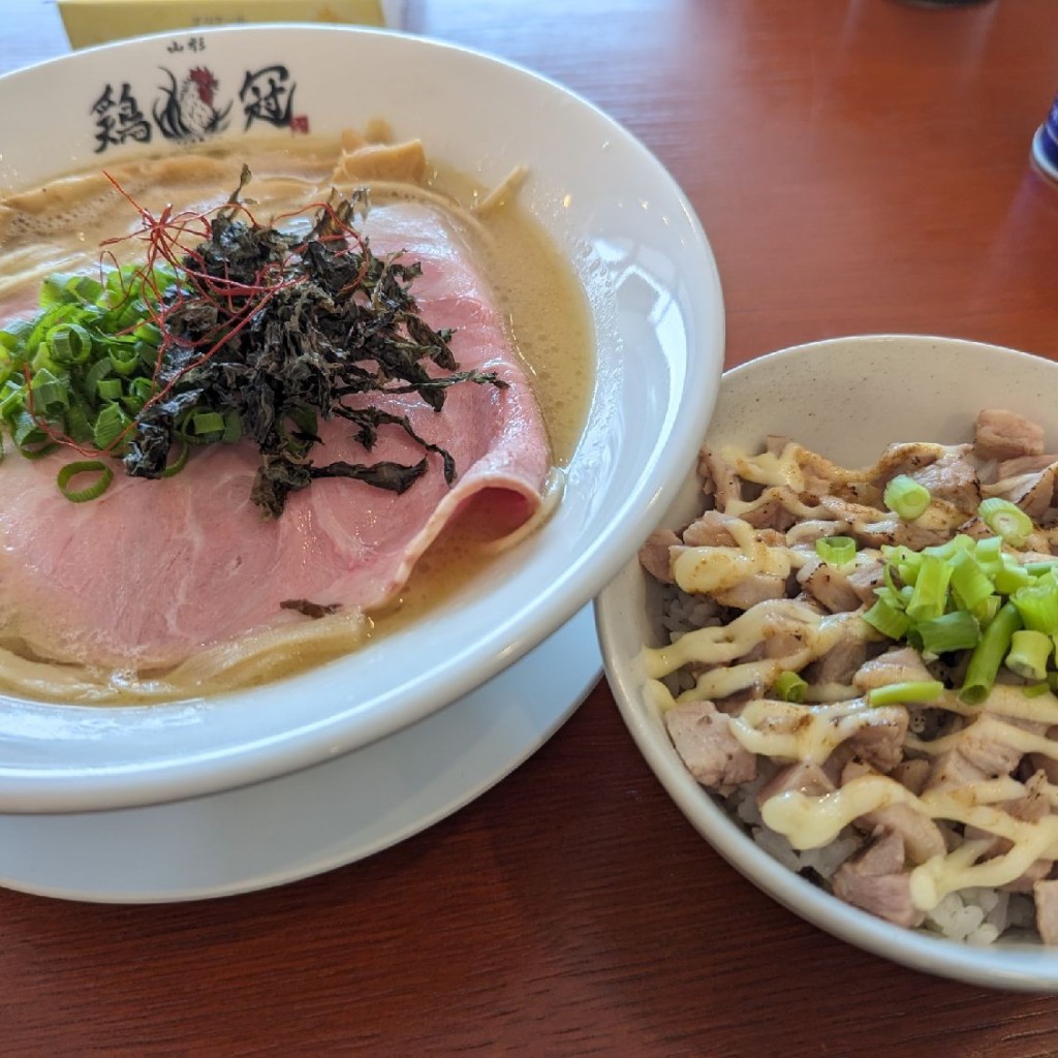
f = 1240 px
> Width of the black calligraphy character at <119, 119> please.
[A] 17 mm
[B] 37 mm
A
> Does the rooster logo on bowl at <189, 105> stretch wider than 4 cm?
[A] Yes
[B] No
B
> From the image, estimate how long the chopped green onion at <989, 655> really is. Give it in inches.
0.8 in
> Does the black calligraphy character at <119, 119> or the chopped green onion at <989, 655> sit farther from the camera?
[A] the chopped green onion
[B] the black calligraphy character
B
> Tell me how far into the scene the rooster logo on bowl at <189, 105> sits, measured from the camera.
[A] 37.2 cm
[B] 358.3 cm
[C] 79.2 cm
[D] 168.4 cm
A
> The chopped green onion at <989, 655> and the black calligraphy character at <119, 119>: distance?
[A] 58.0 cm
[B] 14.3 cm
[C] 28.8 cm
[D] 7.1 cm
C
